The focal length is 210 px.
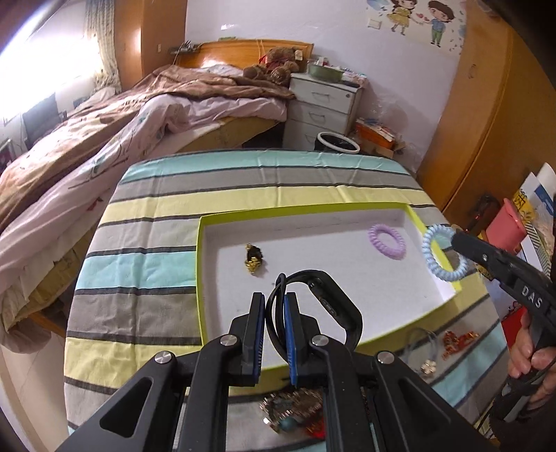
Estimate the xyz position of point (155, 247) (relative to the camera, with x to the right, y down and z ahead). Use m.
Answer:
(-0.136, 0.004, 0.214)

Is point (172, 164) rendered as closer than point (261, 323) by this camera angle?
No

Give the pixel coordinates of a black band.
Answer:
(333, 306)

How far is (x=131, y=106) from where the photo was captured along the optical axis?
0.844 m

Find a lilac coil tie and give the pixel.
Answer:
(387, 242)

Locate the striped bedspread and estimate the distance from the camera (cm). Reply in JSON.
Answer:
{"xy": [146, 264], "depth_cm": 19.8}

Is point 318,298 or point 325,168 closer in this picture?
point 318,298

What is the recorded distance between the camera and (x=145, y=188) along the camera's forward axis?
0.278 metres

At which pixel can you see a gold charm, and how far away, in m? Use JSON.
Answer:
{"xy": [422, 350], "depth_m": 0.165}

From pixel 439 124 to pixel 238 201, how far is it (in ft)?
5.335

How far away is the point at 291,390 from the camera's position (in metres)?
0.143

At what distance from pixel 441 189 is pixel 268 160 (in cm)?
99.1

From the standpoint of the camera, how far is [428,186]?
1035 millimetres

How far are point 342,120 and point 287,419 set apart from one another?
130.6 cm

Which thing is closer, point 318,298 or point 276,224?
point 318,298

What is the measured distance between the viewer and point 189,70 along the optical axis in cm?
127.4

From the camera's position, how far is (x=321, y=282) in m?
0.129

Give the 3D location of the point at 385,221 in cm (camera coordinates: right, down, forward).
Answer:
(15.6, -3.1, 27.3)

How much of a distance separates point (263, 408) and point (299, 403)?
28mm

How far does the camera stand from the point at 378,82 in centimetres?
106.6

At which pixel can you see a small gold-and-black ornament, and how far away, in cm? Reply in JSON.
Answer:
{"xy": [253, 258], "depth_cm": 20.1}

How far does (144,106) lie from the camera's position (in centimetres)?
50.5

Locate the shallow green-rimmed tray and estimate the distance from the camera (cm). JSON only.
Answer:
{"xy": [199, 278], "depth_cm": 17.0}
